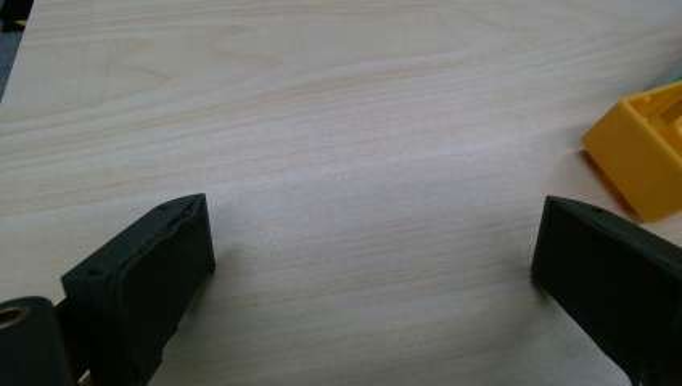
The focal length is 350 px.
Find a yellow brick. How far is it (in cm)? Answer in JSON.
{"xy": [639, 151], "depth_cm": 9.6}
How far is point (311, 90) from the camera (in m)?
0.128
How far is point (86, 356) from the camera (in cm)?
5.8
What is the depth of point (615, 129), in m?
0.100
